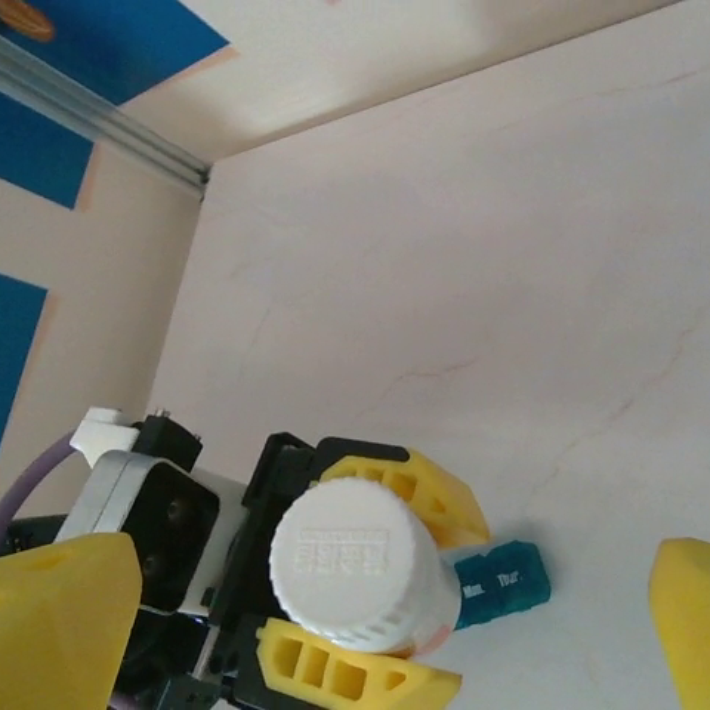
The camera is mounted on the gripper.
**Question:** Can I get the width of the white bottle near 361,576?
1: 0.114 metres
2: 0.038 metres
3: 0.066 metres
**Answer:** 2

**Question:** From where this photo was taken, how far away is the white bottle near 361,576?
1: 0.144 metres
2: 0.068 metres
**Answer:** 1

